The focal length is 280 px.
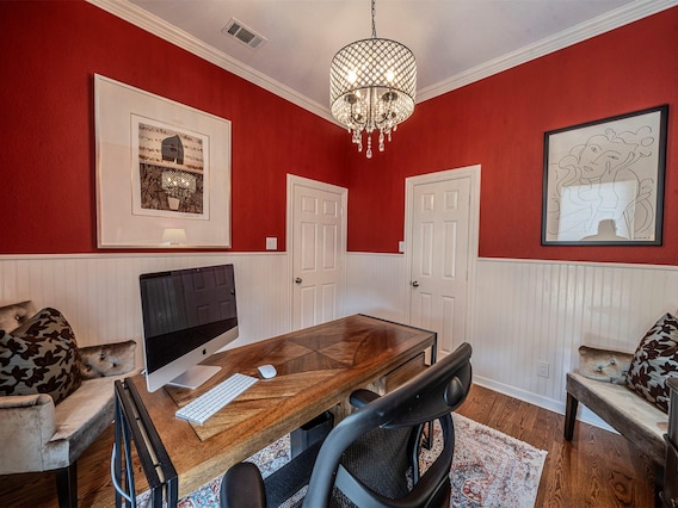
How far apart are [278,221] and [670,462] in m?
3.00

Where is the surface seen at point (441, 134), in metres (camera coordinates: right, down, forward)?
(1.07, -1.25, 2.85)

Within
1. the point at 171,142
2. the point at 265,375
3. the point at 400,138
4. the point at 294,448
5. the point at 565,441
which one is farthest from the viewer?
the point at 400,138

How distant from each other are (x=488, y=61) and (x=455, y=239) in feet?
5.30

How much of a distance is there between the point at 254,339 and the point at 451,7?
3.21 meters

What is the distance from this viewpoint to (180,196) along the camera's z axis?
2.33 meters

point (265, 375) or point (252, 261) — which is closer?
point (265, 375)

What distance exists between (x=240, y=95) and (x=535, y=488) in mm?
3627

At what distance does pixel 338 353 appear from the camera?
1421 millimetres

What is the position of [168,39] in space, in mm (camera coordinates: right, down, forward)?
(-1335, -1692, 2247)

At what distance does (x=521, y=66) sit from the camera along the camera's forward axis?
7.64 feet

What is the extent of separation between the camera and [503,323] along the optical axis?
8.06 ft

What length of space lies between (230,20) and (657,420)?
3.61 meters

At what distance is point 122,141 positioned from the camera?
2.05 meters

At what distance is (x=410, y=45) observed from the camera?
7.47ft

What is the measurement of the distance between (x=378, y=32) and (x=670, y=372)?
284 centimetres

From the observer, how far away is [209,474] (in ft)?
2.39

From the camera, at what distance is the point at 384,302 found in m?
3.35

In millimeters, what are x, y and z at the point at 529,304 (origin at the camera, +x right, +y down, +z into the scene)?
(1620, 430, 2296)

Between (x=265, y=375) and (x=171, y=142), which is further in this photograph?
(x=171, y=142)

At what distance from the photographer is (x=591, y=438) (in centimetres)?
183

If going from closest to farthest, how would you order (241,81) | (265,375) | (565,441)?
(265,375) → (565,441) → (241,81)

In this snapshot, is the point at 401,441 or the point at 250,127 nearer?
the point at 401,441
